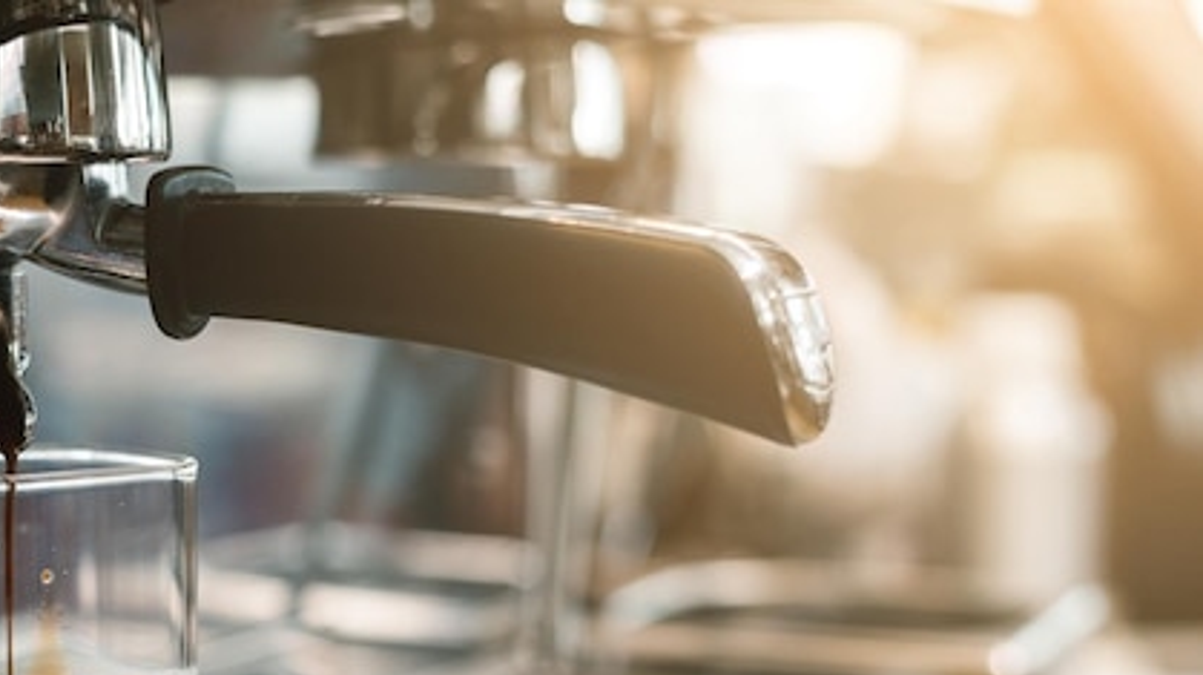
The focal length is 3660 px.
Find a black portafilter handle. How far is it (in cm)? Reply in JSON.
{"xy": [509, 291], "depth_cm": 64.4}
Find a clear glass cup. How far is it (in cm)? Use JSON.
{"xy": [24, 673], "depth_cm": 70.8}
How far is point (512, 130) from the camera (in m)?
0.940
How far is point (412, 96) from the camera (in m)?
0.935
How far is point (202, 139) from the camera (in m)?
0.965
